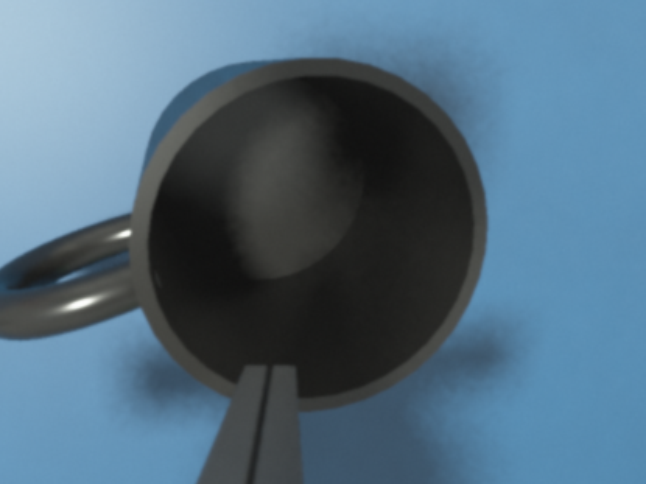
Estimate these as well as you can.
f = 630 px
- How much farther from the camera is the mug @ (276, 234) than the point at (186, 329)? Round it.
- 0.07 metres.
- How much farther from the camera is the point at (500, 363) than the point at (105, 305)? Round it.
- 0.11 metres.
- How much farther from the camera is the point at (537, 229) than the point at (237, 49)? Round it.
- 0.04 metres.
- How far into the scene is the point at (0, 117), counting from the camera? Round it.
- 0.17 metres.
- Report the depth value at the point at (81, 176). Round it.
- 0.18 metres.
